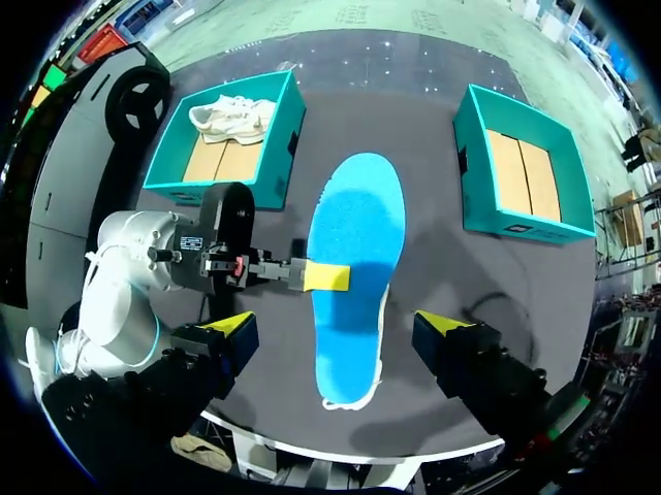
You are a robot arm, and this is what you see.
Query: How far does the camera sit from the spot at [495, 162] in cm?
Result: Its depth is about 41.7 cm.
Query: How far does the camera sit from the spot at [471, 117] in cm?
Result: Its depth is about 33.8 cm.
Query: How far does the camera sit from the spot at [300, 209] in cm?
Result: Its depth is about 46.7 cm.
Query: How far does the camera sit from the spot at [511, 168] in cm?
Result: Its depth is about 40.8 cm.
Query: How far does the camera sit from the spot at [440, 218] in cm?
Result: Its depth is about 42.3 cm.
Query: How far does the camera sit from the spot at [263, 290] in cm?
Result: Its depth is about 44.8 cm.
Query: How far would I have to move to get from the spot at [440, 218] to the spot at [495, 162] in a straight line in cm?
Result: Just about 23.1 cm.
